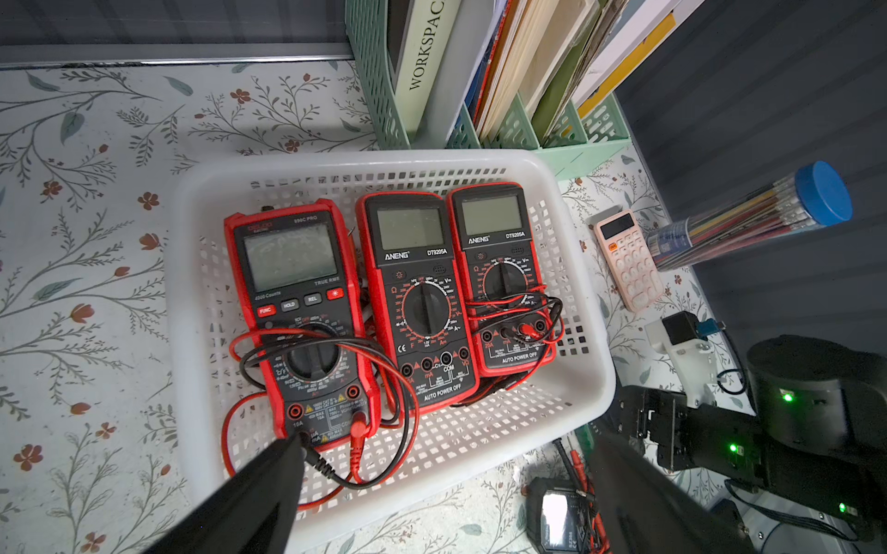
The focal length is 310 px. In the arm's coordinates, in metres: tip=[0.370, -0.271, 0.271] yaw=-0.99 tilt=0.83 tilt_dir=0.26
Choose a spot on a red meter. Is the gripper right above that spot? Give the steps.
Red meter: at (497, 262)
Going straight down, the gripper lands at: (377, 410)
Offset right in the image ~ 0.116 m
Offset up in the image ~ 0.128 m
Image right, in the arm's axes = (cos(yaw), sin(yaw)) = (cos(-0.99), sin(-0.99)) = (0.549, -0.836)
Image up, in the arm's axes = (-sin(yaw), cos(yaw)) = (0.836, 0.549)
Move = offset right * image right + offset up * image up = 0.116 * (0.549, -0.836) + 0.128 * (0.836, 0.549) = (0.171, -0.027) m
Target = tip + move = (0.370, -0.271) + (0.171, -0.027) = (0.541, -0.298) m
Length of the move = sqrt(0.171**2 + (-0.027)**2) = 0.173 m
Lined up (within 0.02 m)? 0.173 >= 0.02, so no
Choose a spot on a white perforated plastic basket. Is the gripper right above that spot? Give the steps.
White perforated plastic basket: at (469, 439)
Going straight down, the gripper lands at: (377, 410)
Offset right in the image ~ 0.083 m
Offset up in the image ~ -0.026 m
Image right, in the arm's axes = (cos(yaw), sin(yaw)) = (cos(-0.99), sin(-0.99)) = (0.549, -0.836)
Image up, in the arm's axes = (-sin(yaw), cos(yaw)) = (0.836, 0.549)
Move = offset right * image right + offset up * image up = 0.083 * (0.549, -0.836) + (-0.026) * (0.836, 0.549) = (0.024, -0.084) m
Target = tip + move = (0.370, -0.271) + (0.024, -0.084) = (0.394, -0.355) m
Length of the move = sqrt(0.024**2 + (-0.084)**2) = 0.087 m
Lined up (within 0.02 m)? 0.087 >= 0.02, so no
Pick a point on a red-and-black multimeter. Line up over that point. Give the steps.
Red-and-black multimeter: at (402, 220)
Going straight down, the gripper lands at: (377, 410)
Offset right in the image ~ 0.014 m
Offset up in the image ~ 0.150 m
Image right, in the arm's axes = (cos(yaw), sin(yaw)) = (cos(-0.99), sin(-0.99)) = (0.549, -0.836)
Image up, in the arm's axes = (-sin(yaw), cos(yaw)) = (0.836, 0.549)
Move = offset right * image right + offset up * image up = 0.014 * (0.549, -0.836) + 0.150 * (0.836, 0.549) = (0.133, 0.071) m
Target = tip + move = (0.370, -0.271) + (0.133, 0.071) = (0.503, -0.200) m
Length of the move = sqrt(0.133**2 + 0.071**2) = 0.151 m
Lined up to begin with (within 0.02 m)? 0.151 >= 0.02, so no
